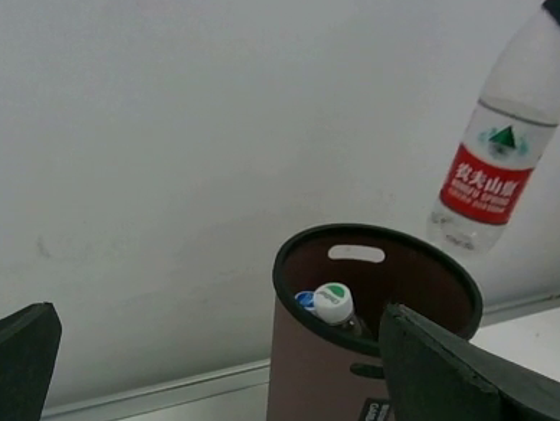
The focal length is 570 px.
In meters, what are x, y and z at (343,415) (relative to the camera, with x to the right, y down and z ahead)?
(0.059, 0.190, 0.516)

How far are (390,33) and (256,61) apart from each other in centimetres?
16.2

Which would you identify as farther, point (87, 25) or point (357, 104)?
point (357, 104)

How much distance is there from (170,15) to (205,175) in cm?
17.5

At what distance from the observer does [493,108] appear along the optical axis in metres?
0.46

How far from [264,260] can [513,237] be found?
439mm

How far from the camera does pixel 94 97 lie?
1.771 feet

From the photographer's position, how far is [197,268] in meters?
0.69

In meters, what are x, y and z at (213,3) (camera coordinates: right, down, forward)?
(-0.064, -0.197, 0.548)

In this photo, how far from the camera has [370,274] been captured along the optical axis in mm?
639

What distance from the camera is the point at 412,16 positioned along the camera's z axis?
0.65 metres

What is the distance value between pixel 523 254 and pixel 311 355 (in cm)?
59.5

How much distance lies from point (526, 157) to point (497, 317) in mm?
545

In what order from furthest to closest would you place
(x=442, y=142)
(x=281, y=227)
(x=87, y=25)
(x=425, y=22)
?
1. (x=442, y=142)
2. (x=281, y=227)
3. (x=425, y=22)
4. (x=87, y=25)

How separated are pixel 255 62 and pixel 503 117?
257mm

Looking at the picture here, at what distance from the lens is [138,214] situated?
0.62 metres

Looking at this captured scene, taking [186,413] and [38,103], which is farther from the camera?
[186,413]

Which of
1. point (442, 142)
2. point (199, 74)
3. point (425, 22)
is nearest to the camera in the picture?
point (199, 74)

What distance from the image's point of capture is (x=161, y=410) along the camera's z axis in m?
0.67

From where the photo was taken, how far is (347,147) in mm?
699

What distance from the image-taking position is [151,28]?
1.751 ft

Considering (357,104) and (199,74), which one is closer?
(199,74)

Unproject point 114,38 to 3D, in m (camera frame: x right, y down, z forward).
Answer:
(-0.154, -0.159, 0.523)
